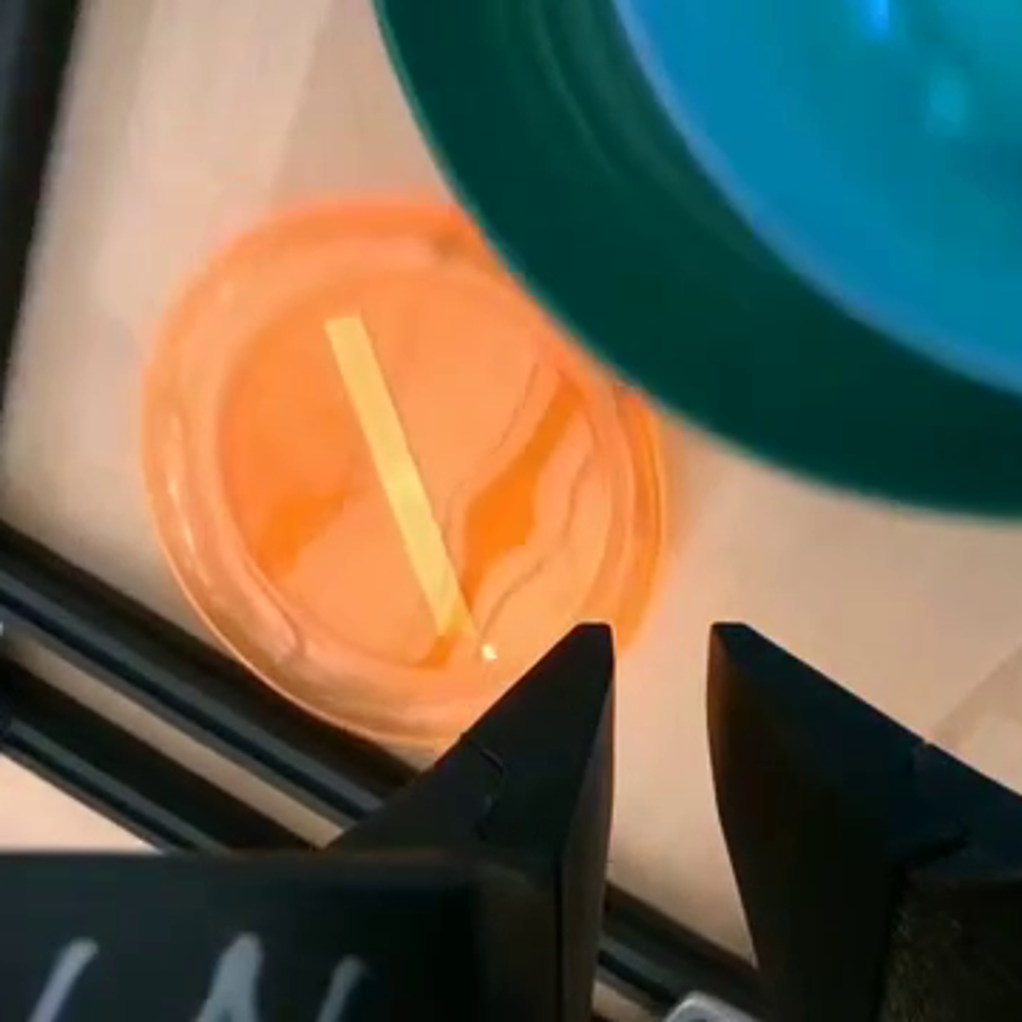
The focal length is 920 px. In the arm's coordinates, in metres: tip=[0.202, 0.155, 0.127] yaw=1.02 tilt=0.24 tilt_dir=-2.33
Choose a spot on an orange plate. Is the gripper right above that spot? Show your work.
Orange plate: pixel (404, 469)
Spot straight below the gripper: (739, 449)
Gap right in the picture ≈ -0.092 m
Gap up in the picture ≈ -0.011 m
Picture right, in the arm's axes = (cos(yaw), sin(yaw)) = (cos(1.02), sin(1.02)) = (0.523, 0.852)
Picture up, in the arm's axes = (-sin(yaw), cos(yaw)) = (-0.852, 0.523)
Move = gap right × picture right + gap up × picture up = -0.092 × (0.523, 0.852) + (-0.011) × (-0.852, 0.523) = (-0.039, -0.084) m
New position = tip + move = (0.202, 0.155) + (-0.039, -0.084) = (0.163, 0.071) m
Distance to move = √((-0.039)² + (-0.084)²) = 0.093 m
Lined up (within 0.02 m)? 0.093 ≥ 0.02, so no
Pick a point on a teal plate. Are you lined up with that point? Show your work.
Teal plate: pixel (617, 231)
Spot straight below the gripper: (739, 449)
Gap right in the picture ≈ -0.024 m
Gap up in the picture ≈ 0.052 m
Picture right, in the arm's axes = (cos(yaw), sin(yaw)) = (cos(1.02), sin(1.02)) = (0.523, 0.852)
Picture up, in the arm's axes = (-sin(yaw), cos(yaw)) = (-0.852, 0.523)
Move = gap right × picture right + gap up × picture up = -0.024 × (0.523, 0.852) + 0.052 × (-0.852, 0.523) = (-0.057, 0.007) m
New position = tip + move = (0.202, 0.155) + (-0.057, 0.007) = (0.145, 0.162) m
Distance to move = √((-0.057)² + 0.007²) = 0.057 m
Lined up (within 0.02 m)? 0.057 ≥ 0.02, so no
